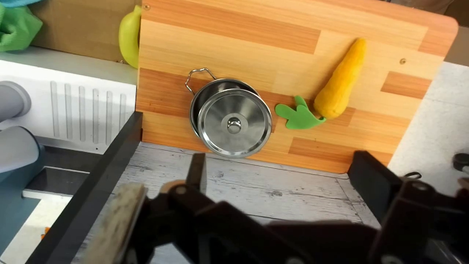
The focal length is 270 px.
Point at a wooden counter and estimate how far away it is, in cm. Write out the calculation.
Position in the image: (238, 40)
Edges: (138, 70), (425, 91)
Size in the image = sqrt((425 - 138)^2 + (91 - 70)^2) = 288 px
Physical size ≈ 39.1 cm
Distance = focal length * physical size / size in the image = 270 * 39.1 / 288 = 36.7 cm
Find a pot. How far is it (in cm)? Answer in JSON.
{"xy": [214, 89], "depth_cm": 33.8}
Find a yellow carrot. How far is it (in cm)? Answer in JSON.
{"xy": [341, 80], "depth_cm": 33.2}
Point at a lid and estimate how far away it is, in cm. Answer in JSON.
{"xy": [234, 123], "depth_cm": 34.1}
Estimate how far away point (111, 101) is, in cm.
37.7
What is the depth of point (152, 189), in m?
0.312
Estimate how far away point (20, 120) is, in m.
0.386
